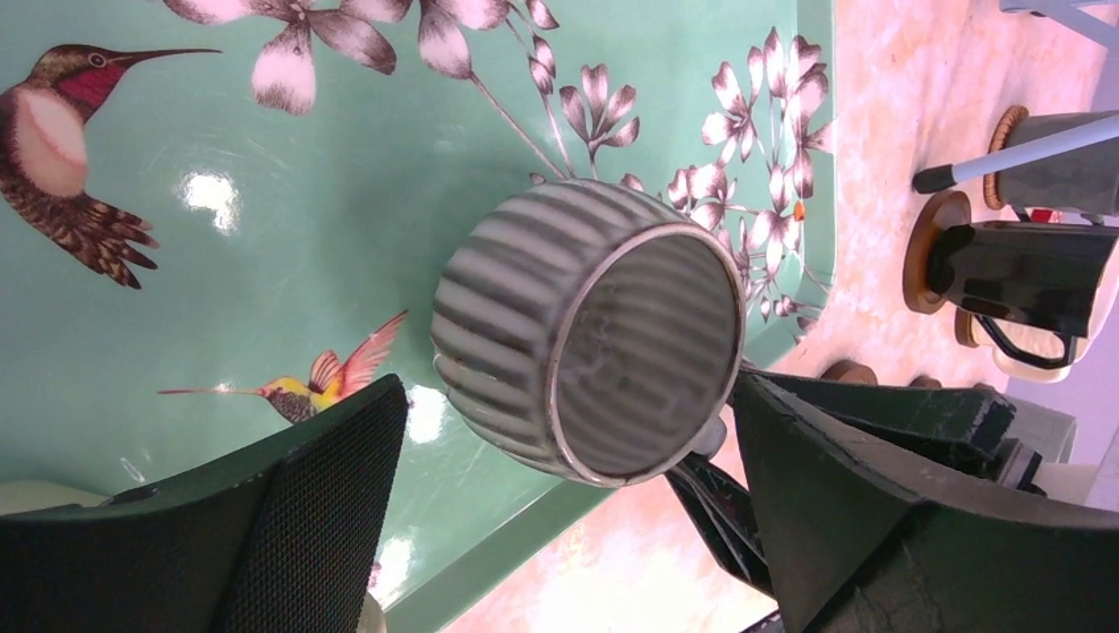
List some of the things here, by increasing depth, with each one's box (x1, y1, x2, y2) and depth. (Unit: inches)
green floral tray: [0, 0, 835, 632], 6.4 in
gray ribbed ceramic cup: [433, 181, 744, 487], 8.4 in
black mug: [926, 220, 1119, 369], 16.1 in
round wooden coaster: [903, 190, 971, 314], 18.7 in
gray cup: [998, 111, 1119, 215], 19.1 in
round wooden coaster: [983, 106, 1029, 211], 21.1 in
round wooden coaster: [954, 309, 979, 348], 23.0 in

